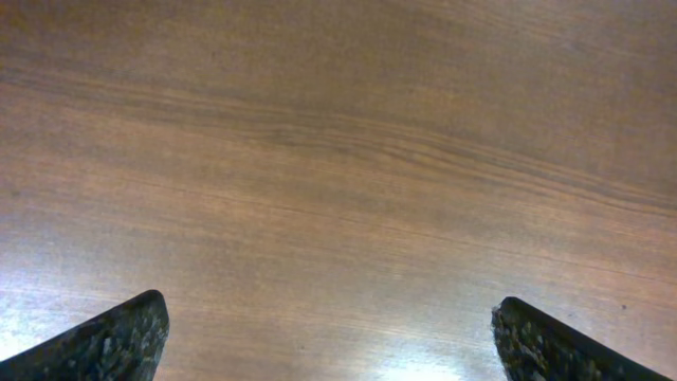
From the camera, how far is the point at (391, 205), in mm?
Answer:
roughly 351 mm
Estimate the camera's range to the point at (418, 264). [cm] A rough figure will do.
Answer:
roughly 35 cm
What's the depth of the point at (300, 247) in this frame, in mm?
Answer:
roughly 337 mm
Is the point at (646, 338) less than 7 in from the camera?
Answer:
no
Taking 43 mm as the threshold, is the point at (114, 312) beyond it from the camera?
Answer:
yes
